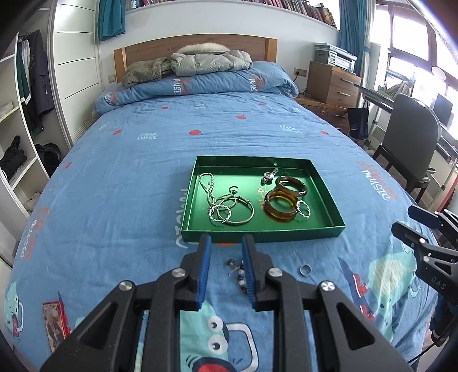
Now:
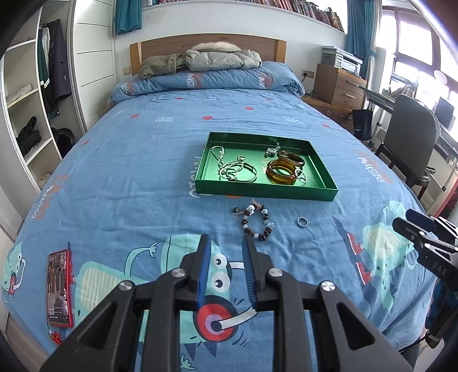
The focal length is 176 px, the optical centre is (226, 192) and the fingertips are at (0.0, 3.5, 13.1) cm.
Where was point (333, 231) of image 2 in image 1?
[338, 276]
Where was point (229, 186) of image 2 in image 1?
[221, 232]
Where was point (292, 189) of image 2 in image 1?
[295, 233]
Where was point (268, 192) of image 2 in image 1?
[267, 236]
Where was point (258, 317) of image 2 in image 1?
out of view
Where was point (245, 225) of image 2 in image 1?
[241, 281]
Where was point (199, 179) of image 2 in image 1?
[186, 223]
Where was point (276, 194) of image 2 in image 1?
[276, 237]
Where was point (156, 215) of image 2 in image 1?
[142, 271]
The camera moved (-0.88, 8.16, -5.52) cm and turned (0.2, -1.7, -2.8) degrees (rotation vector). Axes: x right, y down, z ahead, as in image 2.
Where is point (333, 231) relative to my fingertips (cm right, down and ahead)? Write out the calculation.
In image 1: (338, 276)
Lens distortion: too large to triangulate
Depth ≈ 28.5 cm
Right of the camera ≈ 20.4 cm
Down from the camera ≈ 7.4 cm
From the fingertips = (right, down, depth) − fingertips = (20.4, 7.4, 28.5) − (0.0, 3.5, 13.1) = (20.4, 3.9, 15.4) cm
Between the fingers? no
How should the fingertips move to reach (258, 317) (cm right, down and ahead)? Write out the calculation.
In image 1: out of view, so can't triangulate
Depth ≈ 19.5 cm
Right of the camera ≈ 4.3 cm
Down from the camera ≈ 17.2 cm
From the fingertips = (right, down, depth) − fingertips = (4.3, 17.2, 19.5) − (0.0, 3.5, 13.1) = (4.3, 13.7, 6.4) cm
Between the fingers? no
